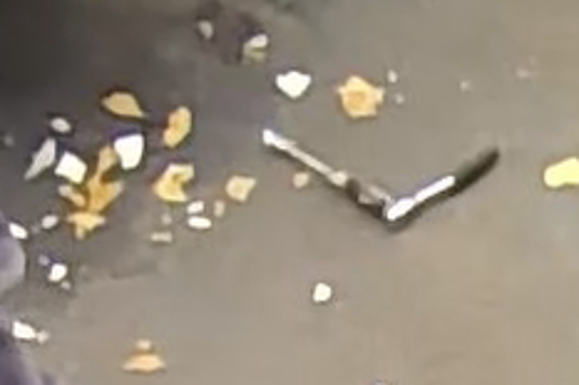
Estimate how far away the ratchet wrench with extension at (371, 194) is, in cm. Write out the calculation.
Endpoints: (259, 137), (500, 156)
Real size ~ 24.7 cm
Apparent size = sqrt((500 - 259)**2 + (156 - 137)**2) = 242 px
Focal length ~ 1730 px
Depth = focal length * real size / apparent size = 1730 * 24.7 / 242 = 176.6 cm
